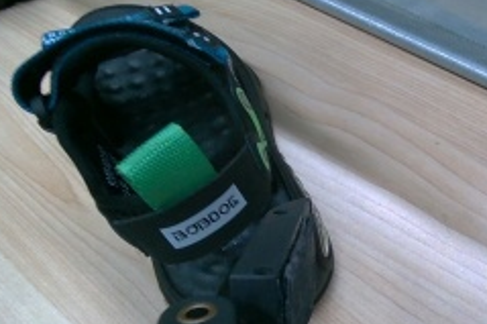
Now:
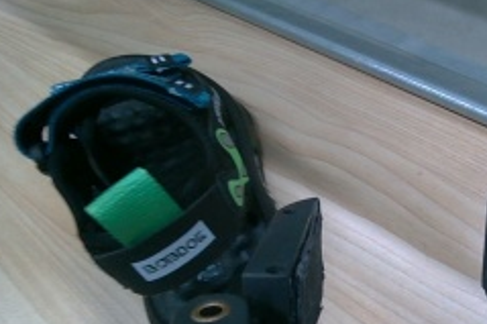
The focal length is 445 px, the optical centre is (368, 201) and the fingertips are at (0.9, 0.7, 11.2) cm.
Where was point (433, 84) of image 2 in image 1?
[449, 52]
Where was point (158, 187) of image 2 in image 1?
[194, 145]
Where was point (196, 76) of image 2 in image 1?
[204, 31]
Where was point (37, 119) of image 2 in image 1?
[38, 67]
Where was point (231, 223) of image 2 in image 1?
[263, 188]
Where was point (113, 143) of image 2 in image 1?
[110, 101]
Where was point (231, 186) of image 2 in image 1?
[260, 149]
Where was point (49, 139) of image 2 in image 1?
[52, 91]
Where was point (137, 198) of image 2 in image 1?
[172, 157]
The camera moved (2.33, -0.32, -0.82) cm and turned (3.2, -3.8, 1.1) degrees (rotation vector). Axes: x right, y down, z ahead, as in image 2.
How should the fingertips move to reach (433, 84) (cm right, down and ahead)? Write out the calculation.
Match in image 1: (449, 52)
Lens distortion: small
With the camera's turn undone = (449, 52) rotated by (-3.2, 3.8, -1.1) degrees = (476, 75)
Parallax in x = 476 − 433 = 43 px
Pixels from centre = 476 − 368 = 108 px
Depth = (focal length × move right − pixels from centre × move ahead) ÷ parallax = (445 × 2.33 − 108 × (-0.82)) ÷ 43 = (1036.85 − (-88.56)) ÷ 43 = 1125.41 ÷ 43 = 26.2 cm
Right of the camera = (x − centre x) × depth ÷ focal length = (433 − 368) × 26.2 ÷ 445 = 3.8 cm
Down from the camera = (y − centre y) × depth ÷ focal length = (84 − 201) × 26.2 ÷ 445 = -6.9 cm
Offset = (right, down, depth) − fingertips = (3.8, -6.9, 26.2) − (0.9, 0.7, 11.2) = (2.9, -7.6, 15.0) cm
Between the fingers? no
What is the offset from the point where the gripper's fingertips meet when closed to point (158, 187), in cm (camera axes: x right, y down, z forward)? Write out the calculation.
Match in image 1: (194, 145)
Lens distortion: small
With the camera's turn undone = (194, 145) rotated by (-3.2, 3.8, -1.1) degrees = (227, 174)
Parallax in x = 227 − 158 = 69 px
Pixels from centre = 227 − 368 = -141 px
Depth = (focal length × move right − pixels from centre × move ahead) ÷ parallax = (445 × 2.33 − (-141) × (-0.82)) ÷ 69 = (1036.85 − 115.62) ÷ 69 = 921.23 ÷ 69 = 13.4 cm
Right of the camera = (x − centre x) × depth ÷ focal length = (158 − 368) × 13.4 ÷ 445 = -6.3 cm
Down from the camera = (y − centre y) × depth ÷ focal length = (187 − 201) × 13.4 ÷ 445 = -0.4 cm
Offset = (right, down, depth) − fingertips = (-6.3, -0.4, 13.4) − (0.9, 0.7, 11.2) = (-7.2, -1.1, 2.2) cm
Between the fingers? no
